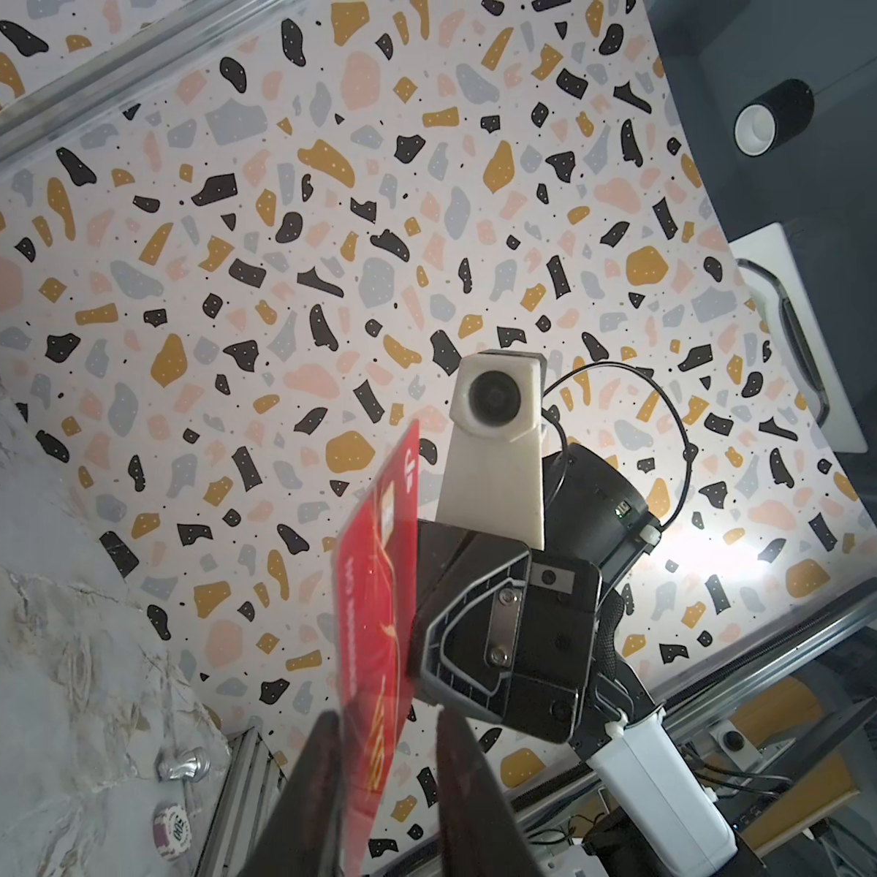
how far should the hand go to the side and up or down to be in front of the red VIP credit card
Tell me briefly.
=> About 5 millimetres to the left and 18 millimetres up.
Tell me whether the jaws would still fall short of the red VIP credit card once pushed 20 millimetres along their axis.
=> no
